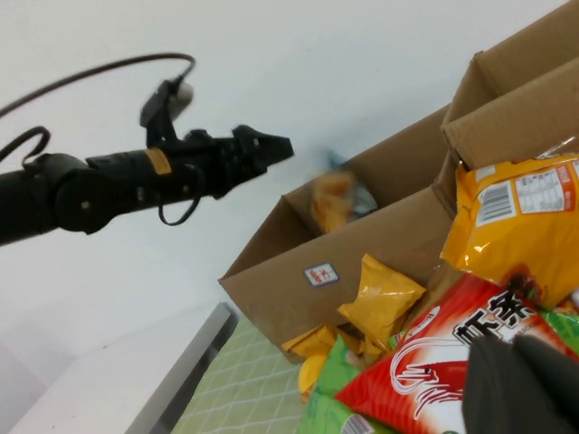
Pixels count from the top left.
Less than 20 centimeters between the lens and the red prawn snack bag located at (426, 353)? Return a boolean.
false

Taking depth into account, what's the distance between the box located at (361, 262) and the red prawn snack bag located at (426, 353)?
approx. 195 millimeters

